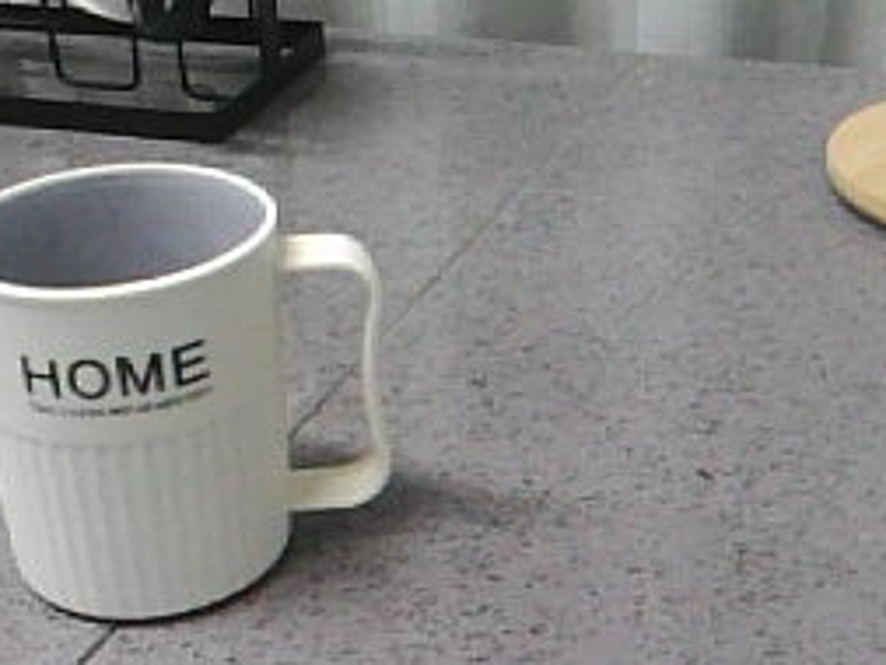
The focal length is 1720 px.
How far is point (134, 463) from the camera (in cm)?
41.8
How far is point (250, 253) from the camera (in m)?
0.410
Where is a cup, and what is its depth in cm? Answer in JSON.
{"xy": [169, 376], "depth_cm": 40.8}
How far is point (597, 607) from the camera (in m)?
0.444
